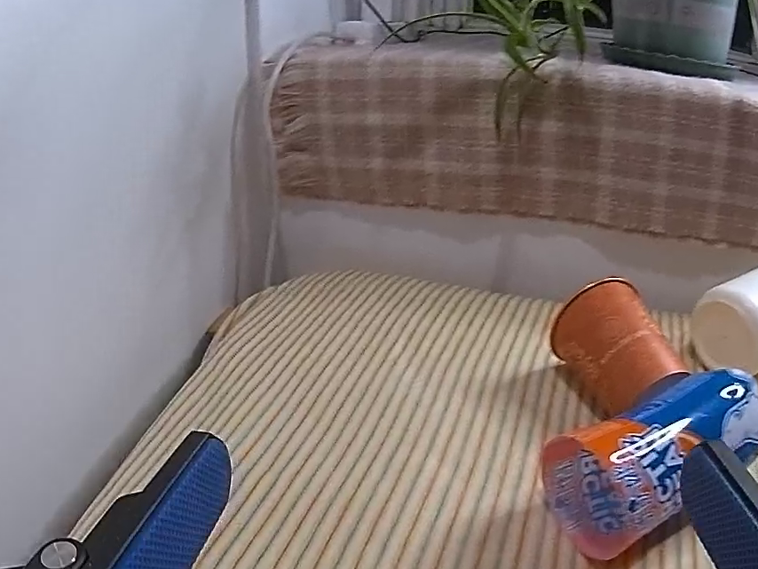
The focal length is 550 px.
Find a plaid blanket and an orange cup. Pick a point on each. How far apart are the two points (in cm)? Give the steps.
Plaid blanket: at (582, 143), depth ≈ 41.8 cm
Orange cup: at (613, 347), depth ≈ 31.3 cm
Offset in the image plane ≈ 15.1 cm
Depth offset = 41.8 - 31.3 = 10.5 cm
Distance = √(offset in the image plane² + depth offset²) = √(15.1² + 10.5²) = 18.4 cm
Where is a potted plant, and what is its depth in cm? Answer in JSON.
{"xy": [671, 1], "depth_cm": 42.7}
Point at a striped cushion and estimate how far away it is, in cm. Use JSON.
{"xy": [360, 418], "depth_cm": 32.7}
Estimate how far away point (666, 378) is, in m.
0.287
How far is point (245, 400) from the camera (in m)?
0.337
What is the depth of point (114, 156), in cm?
31.0
